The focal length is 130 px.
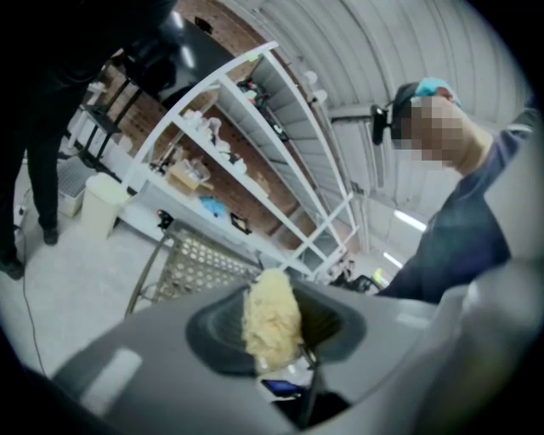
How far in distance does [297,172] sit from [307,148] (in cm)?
54.7

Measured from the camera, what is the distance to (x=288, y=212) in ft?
6.93

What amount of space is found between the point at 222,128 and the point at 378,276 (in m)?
6.05

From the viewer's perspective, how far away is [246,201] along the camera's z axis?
66.84 inches

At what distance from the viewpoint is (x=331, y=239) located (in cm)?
238.0

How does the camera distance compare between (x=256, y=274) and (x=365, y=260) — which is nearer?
(x=256, y=274)

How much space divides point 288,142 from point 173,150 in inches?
51.08

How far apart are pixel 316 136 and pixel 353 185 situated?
68.04 inches

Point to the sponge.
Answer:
(272, 317)

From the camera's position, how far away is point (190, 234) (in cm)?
52.8

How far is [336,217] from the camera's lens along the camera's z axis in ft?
8.08

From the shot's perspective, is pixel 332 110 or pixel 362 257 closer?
pixel 332 110

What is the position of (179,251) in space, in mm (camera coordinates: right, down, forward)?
(-345, 130, 403)

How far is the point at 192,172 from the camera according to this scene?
85.8 cm

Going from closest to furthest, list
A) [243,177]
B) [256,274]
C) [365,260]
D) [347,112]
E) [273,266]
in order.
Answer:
[256,274], [243,177], [347,112], [273,266], [365,260]

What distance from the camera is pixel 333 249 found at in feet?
7.35

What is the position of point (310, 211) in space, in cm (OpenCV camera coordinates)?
(63.6, -9.7, 212.2)

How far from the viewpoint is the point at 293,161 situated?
103.4 cm
